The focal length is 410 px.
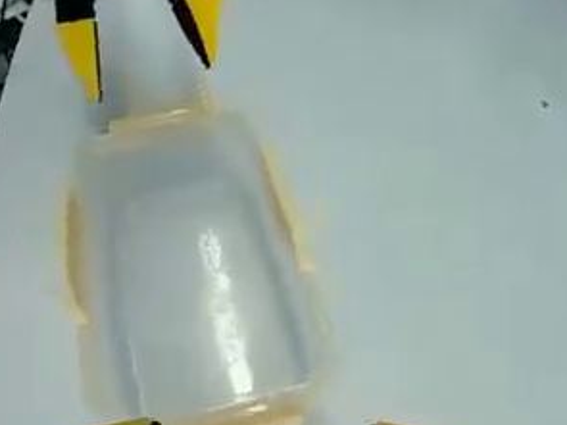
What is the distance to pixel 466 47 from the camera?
0.44 m

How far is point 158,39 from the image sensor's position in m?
0.40

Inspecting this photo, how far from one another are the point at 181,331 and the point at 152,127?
17.3 centimetres

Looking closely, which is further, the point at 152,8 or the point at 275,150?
the point at 152,8

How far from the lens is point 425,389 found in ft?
0.71

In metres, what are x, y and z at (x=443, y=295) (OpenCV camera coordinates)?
(0.107, 0.054, 0.253)

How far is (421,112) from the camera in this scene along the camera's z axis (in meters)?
0.35

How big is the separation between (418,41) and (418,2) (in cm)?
11.8

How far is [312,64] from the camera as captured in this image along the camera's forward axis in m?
0.38

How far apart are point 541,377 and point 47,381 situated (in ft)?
1.06

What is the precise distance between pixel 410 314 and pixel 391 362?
0.04 m

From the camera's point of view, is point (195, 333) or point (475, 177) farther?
point (475, 177)

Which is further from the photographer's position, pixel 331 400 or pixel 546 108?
pixel 546 108

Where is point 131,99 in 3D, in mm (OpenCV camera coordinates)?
(-136, -104, 340)

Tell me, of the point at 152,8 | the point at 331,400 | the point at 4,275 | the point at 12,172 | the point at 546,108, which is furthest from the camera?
the point at 152,8

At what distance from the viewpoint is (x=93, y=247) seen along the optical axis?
255mm

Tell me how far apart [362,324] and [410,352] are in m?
0.04

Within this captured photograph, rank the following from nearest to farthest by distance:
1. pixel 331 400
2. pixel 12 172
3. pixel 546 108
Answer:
pixel 331 400 → pixel 12 172 → pixel 546 108

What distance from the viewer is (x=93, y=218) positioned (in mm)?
268

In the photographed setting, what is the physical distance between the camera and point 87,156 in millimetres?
301

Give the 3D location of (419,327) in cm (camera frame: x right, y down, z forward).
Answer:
(8.7, 7.2, 23.9)

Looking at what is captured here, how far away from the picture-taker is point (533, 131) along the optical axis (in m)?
0.36

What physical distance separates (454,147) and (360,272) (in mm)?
157
